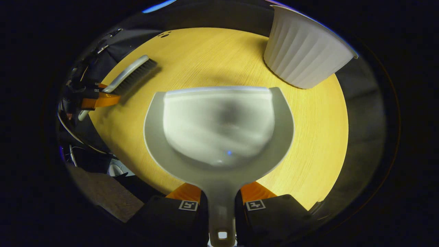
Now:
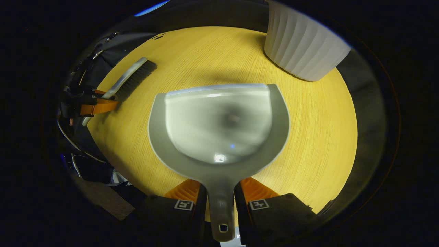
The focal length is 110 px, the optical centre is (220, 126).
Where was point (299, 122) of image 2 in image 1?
hidden
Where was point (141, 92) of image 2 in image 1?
[147, 88]
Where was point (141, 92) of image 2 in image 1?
[148, 88]
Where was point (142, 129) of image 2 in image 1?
hidden
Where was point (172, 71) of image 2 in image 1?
[178, 71]
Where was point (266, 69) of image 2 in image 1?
[263, 75]
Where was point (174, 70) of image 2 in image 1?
[179, 71]
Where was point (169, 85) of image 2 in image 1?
[174, 84]
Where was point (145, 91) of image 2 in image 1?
[151, 88]
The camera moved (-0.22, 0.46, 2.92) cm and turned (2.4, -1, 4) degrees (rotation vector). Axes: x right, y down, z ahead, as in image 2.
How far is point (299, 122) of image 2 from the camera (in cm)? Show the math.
Match in image 1: hidden, so can't triangulate
Depth: about 15.7 cm
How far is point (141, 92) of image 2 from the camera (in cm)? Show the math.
Match in image 1: (148, 88)
Lens distortion: too large to triangulate
Depth: about 18.6 cm
